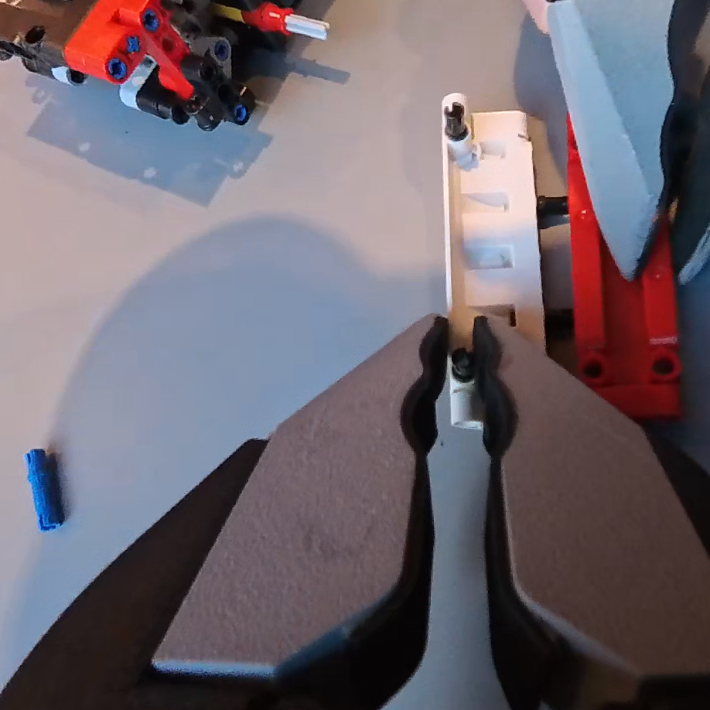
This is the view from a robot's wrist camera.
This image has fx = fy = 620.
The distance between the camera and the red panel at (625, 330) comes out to fourteen centimetres.
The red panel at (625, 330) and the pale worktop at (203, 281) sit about thirteen centimetres from each other.
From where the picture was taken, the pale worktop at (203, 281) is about twenty centimetres away.
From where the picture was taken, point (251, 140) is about twenty-two centimetres away.
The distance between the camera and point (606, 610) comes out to six centimetres.
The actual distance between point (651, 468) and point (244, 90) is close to eighteen centimetres.
